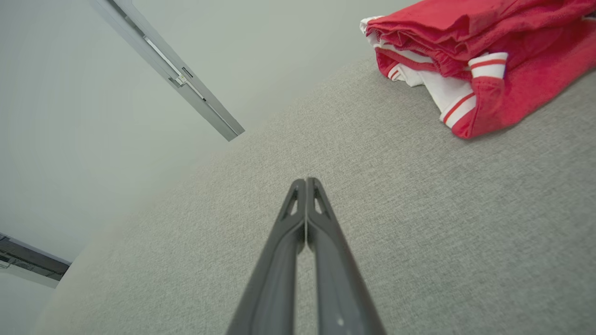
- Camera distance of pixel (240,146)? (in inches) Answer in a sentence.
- From the viewpoint of this photo, pixel (240,146) is 15.6 in away.
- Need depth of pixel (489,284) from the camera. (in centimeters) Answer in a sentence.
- Measured from the camera, pixel (489,284) is 12.2 cm away.
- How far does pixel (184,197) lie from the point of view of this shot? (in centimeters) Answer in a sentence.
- From the viewpoint of this photo, pixel (184,197) is 37.7 cm away.
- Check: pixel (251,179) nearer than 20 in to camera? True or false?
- true
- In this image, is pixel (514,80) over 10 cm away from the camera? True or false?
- true
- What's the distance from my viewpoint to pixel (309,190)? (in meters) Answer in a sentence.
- Seen from the camera, pixel (309,190) lies at a depth of 0.093 m.
